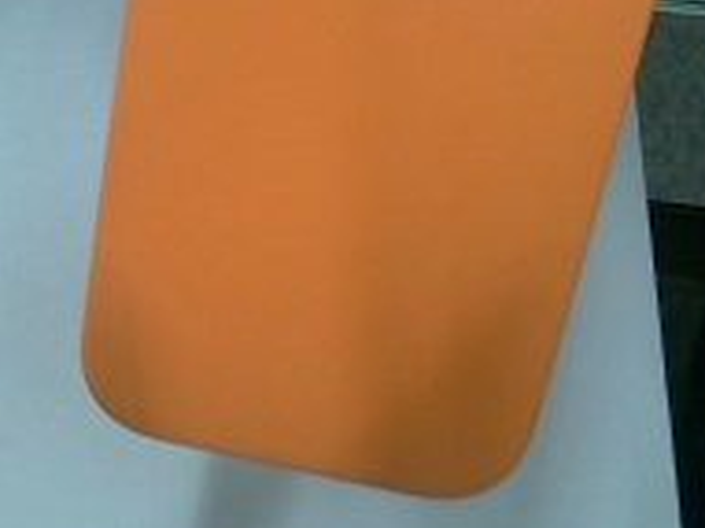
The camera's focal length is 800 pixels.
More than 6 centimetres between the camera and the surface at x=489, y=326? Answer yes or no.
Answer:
Yes.
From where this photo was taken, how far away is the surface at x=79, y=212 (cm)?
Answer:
Maybe 22.1 centimetres.
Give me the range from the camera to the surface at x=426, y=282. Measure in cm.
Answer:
I'd estimate 12.4 centimetres.
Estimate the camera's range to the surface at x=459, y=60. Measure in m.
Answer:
0.117 metres from the camera.
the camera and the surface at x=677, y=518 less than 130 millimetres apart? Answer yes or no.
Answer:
No.
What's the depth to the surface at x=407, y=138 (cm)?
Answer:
The depth is 11.9 centimetres.
